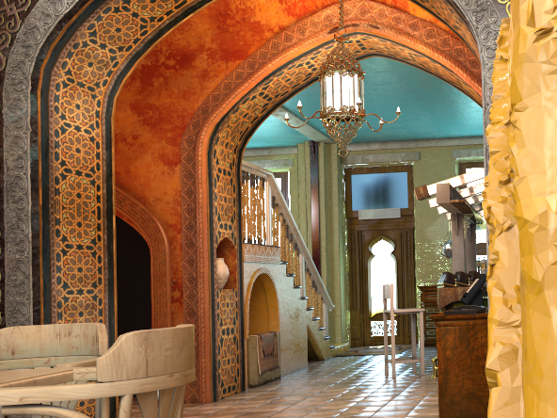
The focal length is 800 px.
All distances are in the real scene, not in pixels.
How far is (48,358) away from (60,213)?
312 centimetres

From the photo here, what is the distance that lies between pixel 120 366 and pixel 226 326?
775 centimetres

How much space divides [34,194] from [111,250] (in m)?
1.15

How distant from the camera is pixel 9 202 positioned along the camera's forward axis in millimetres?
7197

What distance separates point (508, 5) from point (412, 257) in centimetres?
1152

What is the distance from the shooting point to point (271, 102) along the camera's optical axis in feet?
36.2

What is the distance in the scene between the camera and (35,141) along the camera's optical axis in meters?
7.30

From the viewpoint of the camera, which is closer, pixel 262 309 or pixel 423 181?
pixel 262 309

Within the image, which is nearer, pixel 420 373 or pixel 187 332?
pixel 187 332

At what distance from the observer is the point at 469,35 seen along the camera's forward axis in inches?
265

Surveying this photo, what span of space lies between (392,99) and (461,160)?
4094 mm

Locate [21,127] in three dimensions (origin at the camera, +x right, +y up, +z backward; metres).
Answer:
(-1.95, 0.62, -7.24)

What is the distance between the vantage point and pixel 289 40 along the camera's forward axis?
1008 cm

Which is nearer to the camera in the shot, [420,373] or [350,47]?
[350,47]

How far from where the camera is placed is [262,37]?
404 inches

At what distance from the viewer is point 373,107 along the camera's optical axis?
1433cm

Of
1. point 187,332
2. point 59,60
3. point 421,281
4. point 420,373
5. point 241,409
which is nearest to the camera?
point 187,332

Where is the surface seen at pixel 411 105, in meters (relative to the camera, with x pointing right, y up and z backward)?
(2.24, 1.82, -14.14)

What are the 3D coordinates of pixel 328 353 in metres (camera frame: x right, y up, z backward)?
(0.93, -2.67, -15.08)

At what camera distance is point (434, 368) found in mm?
10887

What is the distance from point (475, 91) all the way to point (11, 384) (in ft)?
24.4

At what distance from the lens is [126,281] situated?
11.4 metres

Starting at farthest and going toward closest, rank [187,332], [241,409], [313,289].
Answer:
1. [313,289]
2. [241,409]
3. [187,332]
